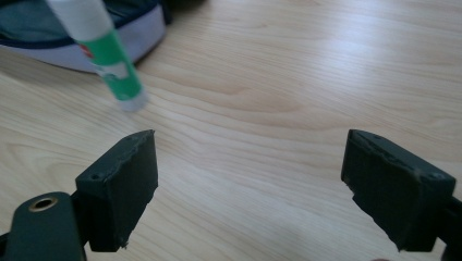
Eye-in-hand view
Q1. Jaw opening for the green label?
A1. 0.9 in

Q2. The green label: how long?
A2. 2.0 in

